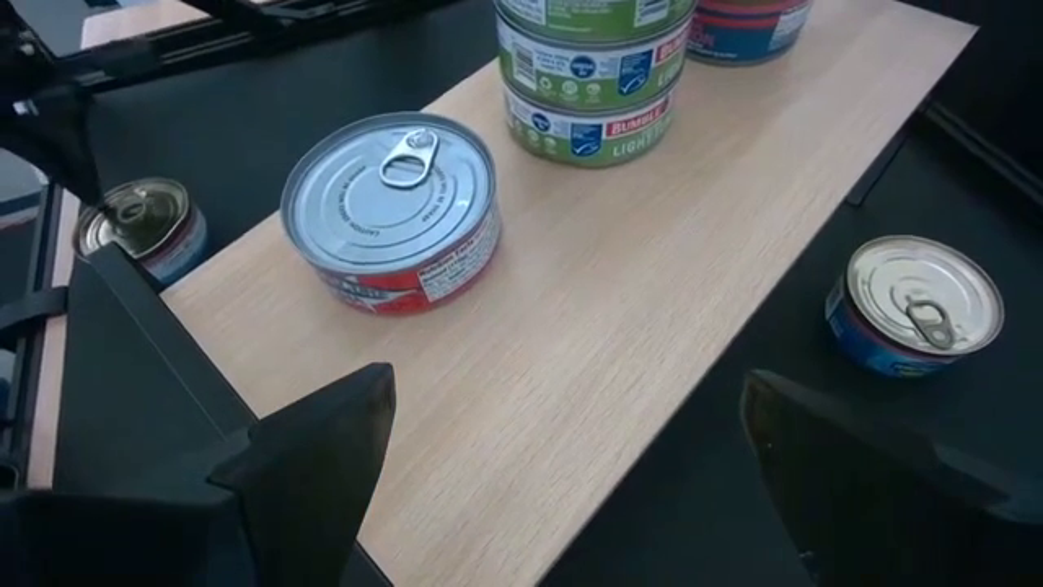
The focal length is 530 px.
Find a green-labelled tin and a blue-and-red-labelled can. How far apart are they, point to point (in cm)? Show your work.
Green-labelled tin: at (580, 79), depth ≈ 20.9 cm
Blue-and-red-labelled can: at (743, 31), depth ≈ 26.6 cm
Difference across the image ≈ 10.2 cm
Depth difference = 26.6 − 20.9 = 5.7 cm
Straight-line distance = √(difference across the image² + depth difference²) = √(10.2² + 5.7²) = 11.7 cm
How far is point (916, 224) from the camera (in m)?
0.40
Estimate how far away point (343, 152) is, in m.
0.22
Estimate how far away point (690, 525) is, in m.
0.30
